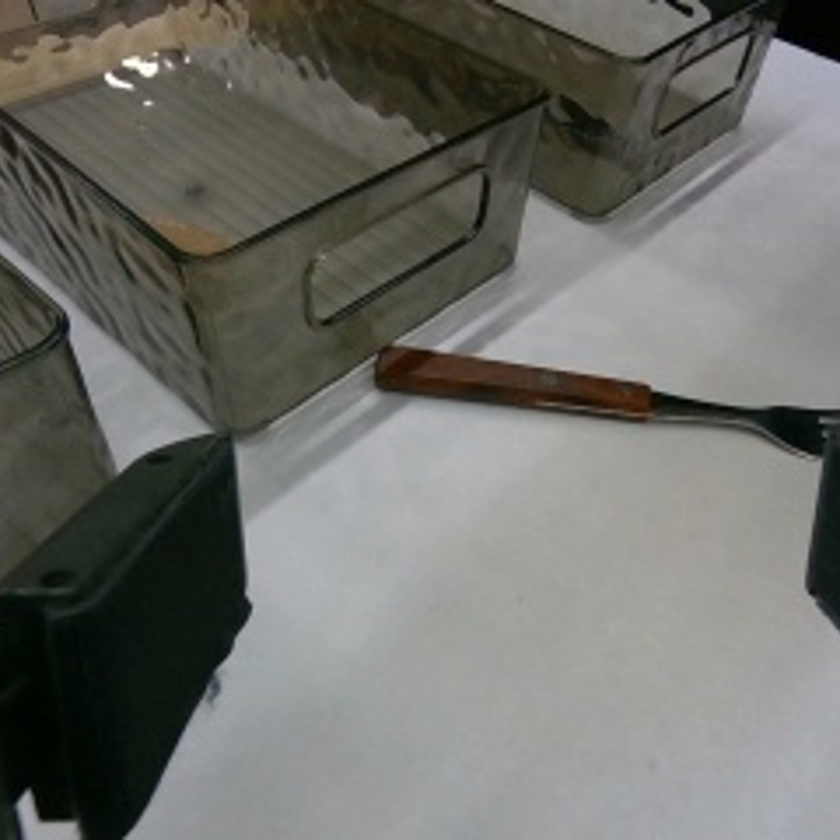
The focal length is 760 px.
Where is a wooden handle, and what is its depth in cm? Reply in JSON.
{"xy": [414, 372], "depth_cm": 27.0}
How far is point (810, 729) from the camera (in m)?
0.207
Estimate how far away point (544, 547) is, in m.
0.237
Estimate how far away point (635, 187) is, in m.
0.364
